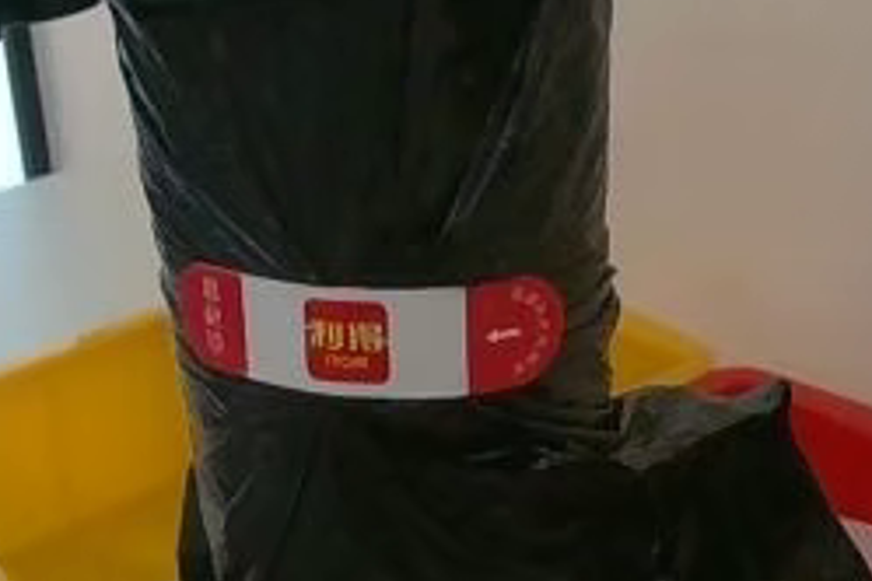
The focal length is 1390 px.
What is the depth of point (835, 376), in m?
0.514
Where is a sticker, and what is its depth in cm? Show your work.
Location: (355, 344)
Opposite edges: (185, 326), (559, 342)
Apparent span = √((559 − 185)² + (342 − 326)²) = 374 px
Physical span ≈ 3.6 cm
Depth = focal length × physical span / apparent span = 1390 × 3.6 / 374 = 13.4 cm
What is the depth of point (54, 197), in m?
0.849
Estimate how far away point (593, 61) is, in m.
0.124
